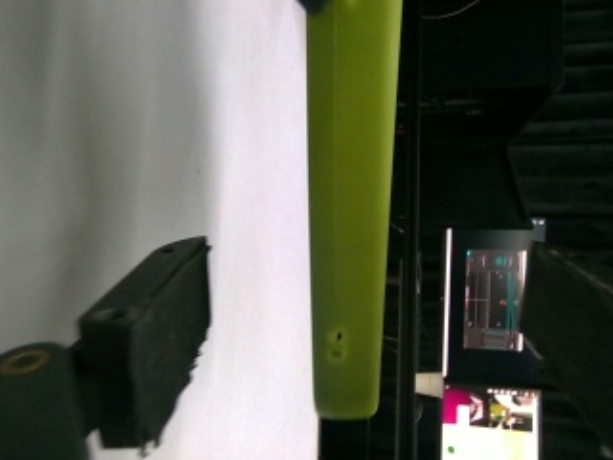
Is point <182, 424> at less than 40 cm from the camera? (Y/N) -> Y
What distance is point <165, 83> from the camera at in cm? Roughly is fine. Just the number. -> 17
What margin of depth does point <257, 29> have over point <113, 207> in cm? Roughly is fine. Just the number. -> 13
